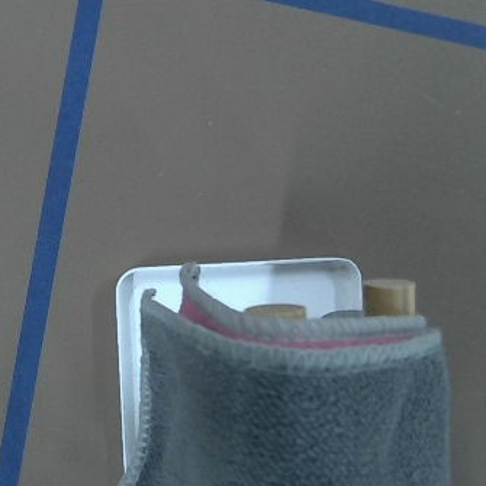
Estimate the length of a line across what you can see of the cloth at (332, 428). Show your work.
True size ~ 9.0 cm
Opposite edges: (139, 428), (449, 428)
Size in the image = 449 - 139 = 310 px
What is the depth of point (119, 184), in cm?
28.6
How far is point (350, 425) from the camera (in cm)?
15.9
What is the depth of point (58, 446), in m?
0.290
